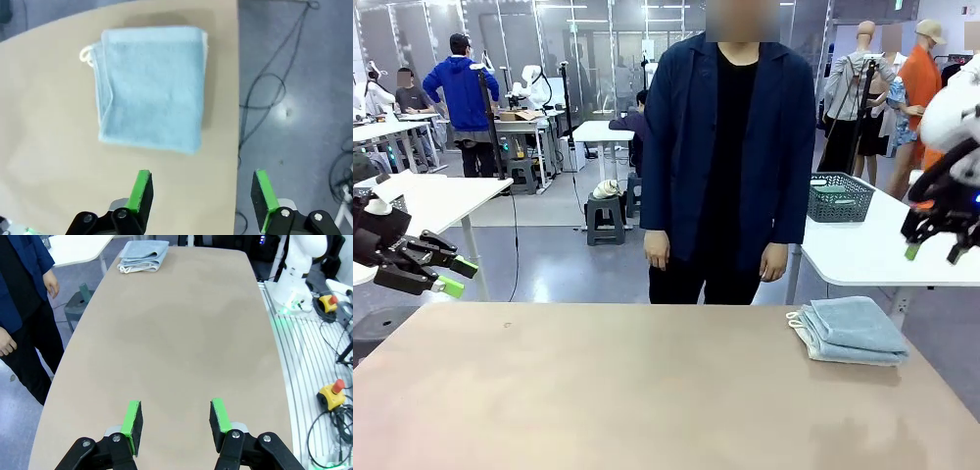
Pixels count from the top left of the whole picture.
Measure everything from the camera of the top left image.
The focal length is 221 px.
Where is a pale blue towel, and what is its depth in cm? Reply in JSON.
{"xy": [152, 88], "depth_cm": 31.5}
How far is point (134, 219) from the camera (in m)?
0.095
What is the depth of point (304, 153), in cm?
130.8
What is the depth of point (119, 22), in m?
0.335
